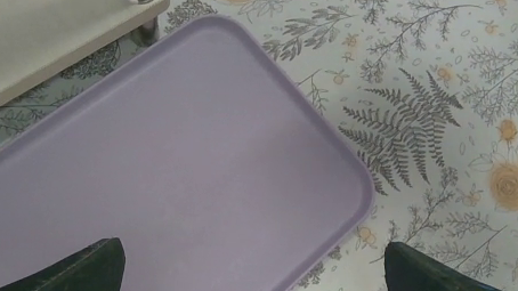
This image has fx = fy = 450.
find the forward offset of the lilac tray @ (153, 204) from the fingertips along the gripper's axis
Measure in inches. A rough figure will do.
Around 5 in
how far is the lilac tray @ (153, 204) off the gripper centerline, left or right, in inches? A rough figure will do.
Left 3 in
